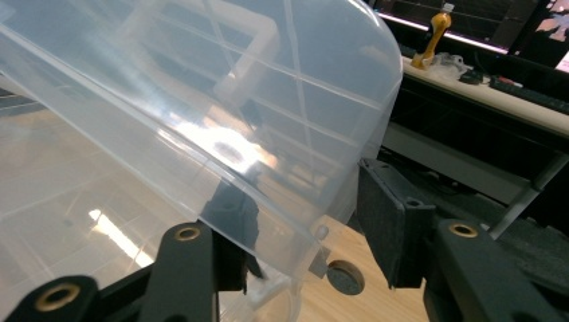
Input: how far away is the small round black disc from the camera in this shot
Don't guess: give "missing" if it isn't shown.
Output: It's 36.6 centimeters away.
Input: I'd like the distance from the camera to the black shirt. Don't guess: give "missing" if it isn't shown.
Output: missing
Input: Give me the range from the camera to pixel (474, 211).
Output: 171.3 centimeters, roughly.
